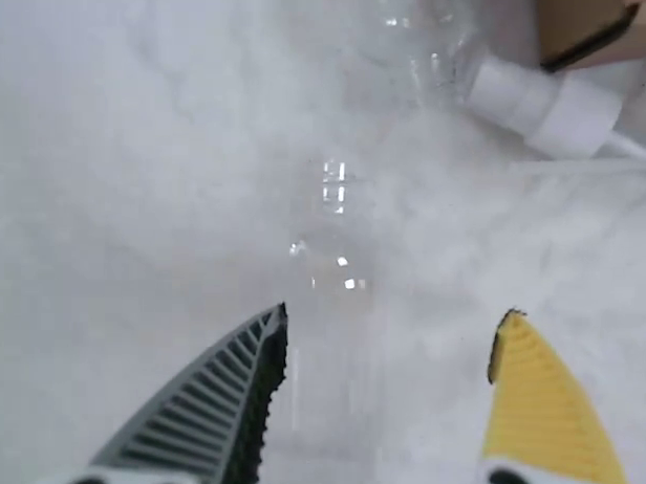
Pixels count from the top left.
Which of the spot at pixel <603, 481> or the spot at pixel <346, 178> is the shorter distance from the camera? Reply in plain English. The spot at pixel <603, 481> sits closer.
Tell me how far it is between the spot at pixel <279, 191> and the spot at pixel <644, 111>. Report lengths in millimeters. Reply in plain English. About 117 mm, straight-line.
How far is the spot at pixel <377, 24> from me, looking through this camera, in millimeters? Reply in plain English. Approximately 150 mm.
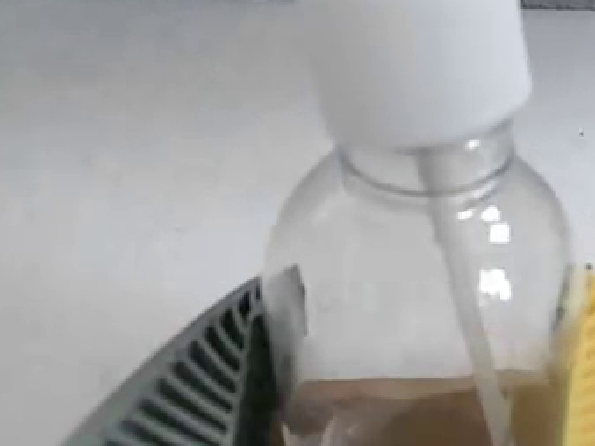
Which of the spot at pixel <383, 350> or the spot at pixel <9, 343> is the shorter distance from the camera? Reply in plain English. The spot at pixel <383, 350> sits closer.
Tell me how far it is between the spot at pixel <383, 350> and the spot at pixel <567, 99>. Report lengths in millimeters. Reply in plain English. About 199 mm, straight-line.
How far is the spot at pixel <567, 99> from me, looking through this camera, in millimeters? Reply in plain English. Approximately 270 mm.
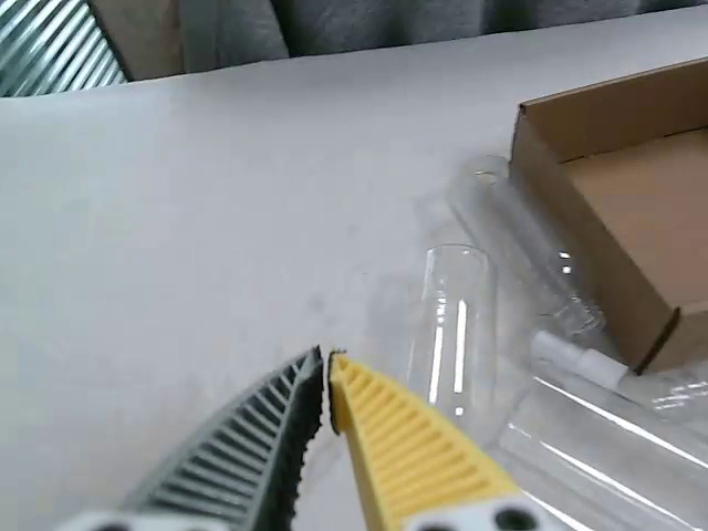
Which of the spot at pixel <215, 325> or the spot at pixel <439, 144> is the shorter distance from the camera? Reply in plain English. The spot at pixel <215, 325> sits closer.
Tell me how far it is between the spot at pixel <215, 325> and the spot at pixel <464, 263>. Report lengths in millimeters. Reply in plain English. About 142 mm, straight-line.
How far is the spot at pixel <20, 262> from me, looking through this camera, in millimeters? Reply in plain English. Approximately 324 mm.
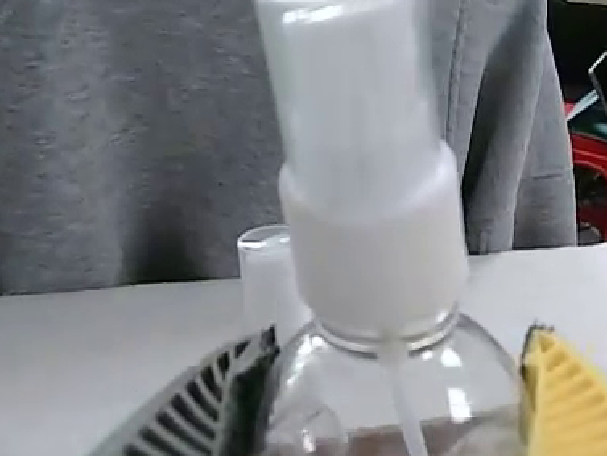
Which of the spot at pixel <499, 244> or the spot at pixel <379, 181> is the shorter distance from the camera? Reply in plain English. The spot at pixel <379, 181> sits closer.
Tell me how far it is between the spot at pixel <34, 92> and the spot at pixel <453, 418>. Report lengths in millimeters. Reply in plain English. About 286 mm, straight-line.
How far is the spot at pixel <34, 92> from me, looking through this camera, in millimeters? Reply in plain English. Approximately 335 mm.
